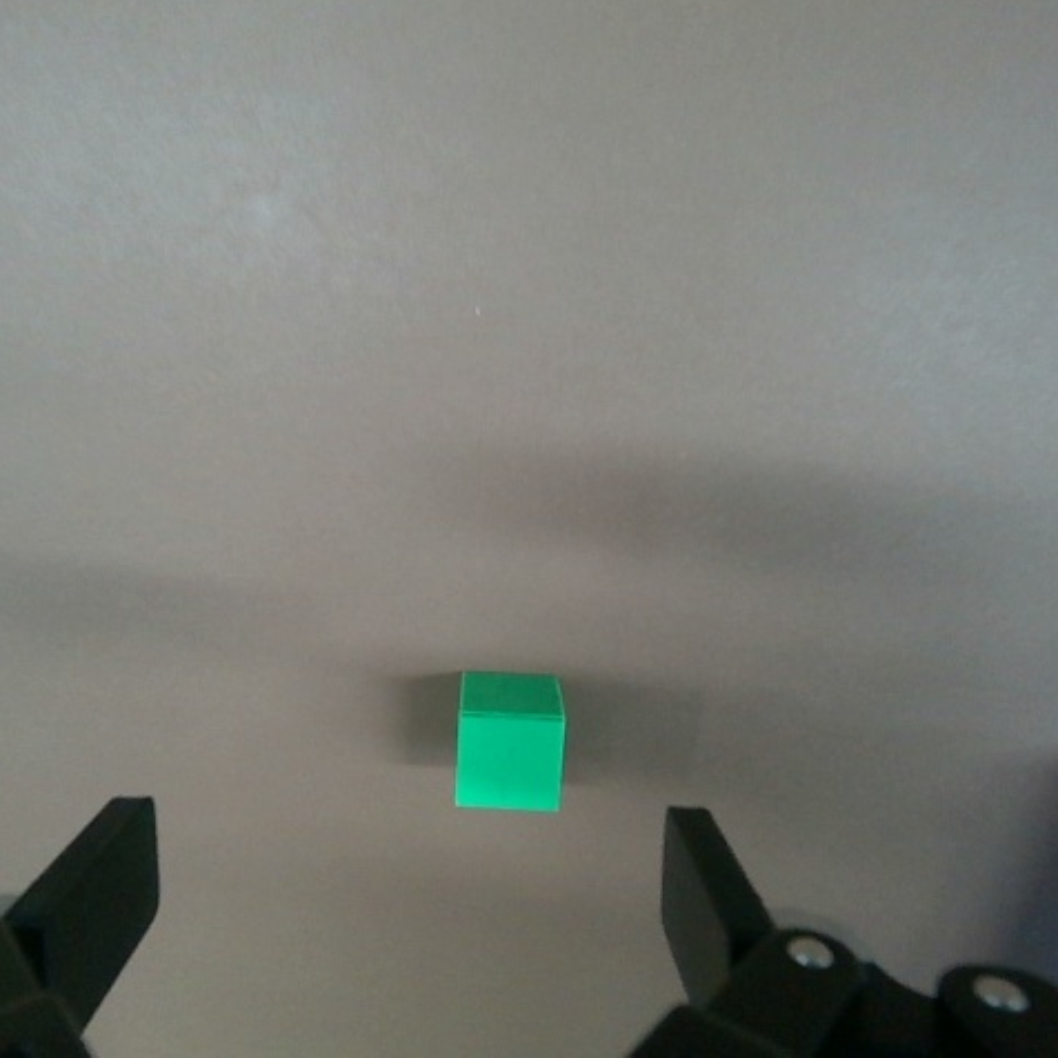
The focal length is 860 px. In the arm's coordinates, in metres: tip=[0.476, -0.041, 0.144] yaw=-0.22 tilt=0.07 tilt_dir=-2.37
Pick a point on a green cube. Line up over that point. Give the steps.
Green cube: at (510, 743)
Where the gripper would land: (451, 652)
Error right in the picture ≈ 0.020 m
Error up in the picture ≈ -0.018 m
Picture right, in the arm's axes = (cos(yaw), sin(yaw)) = (cos(-0.22), sin(-0.22)) = (0.976, -0.218)
Picture up, in the arm's axes = (-sin(yaw), cos(yaw)) = (0.218, 0.976)
Move = error right * picture right + error up * picture up = 0.020 * (0.976, -0.218) + (-0.018) * (0.218, 0.976) = (0.016, -0.022) m
New position = tip + move = (0.476, -0.041) + (0.016, -0.022) = (0.492, -0.063) m
Distance to move = sqrt(0.016^2 + (-0.022)^2) = 0.027 m
Lined up before the move (within 0.02 m)? 0.027 >= 0.02, so no
